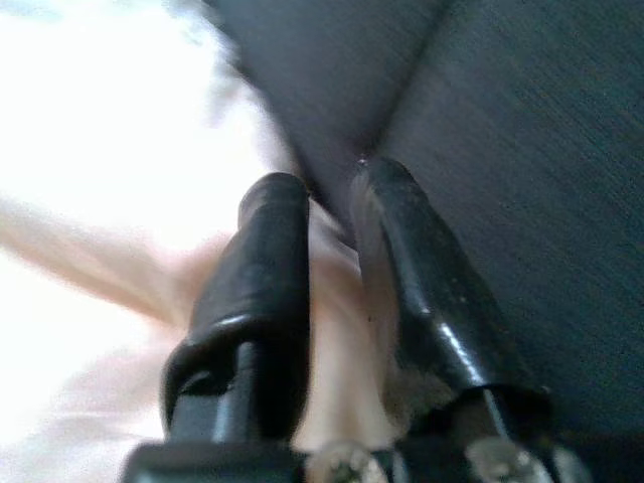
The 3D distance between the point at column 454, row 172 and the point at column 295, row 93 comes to 164 mm.
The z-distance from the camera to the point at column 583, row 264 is 136 mm.
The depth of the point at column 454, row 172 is 179 mm.
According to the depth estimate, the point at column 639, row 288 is 124 mm from the camera.
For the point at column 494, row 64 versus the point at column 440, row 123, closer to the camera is the point at column 494, row 64.
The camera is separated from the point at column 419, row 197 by 78 mm.
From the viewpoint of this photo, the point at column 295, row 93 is 300 mm away.
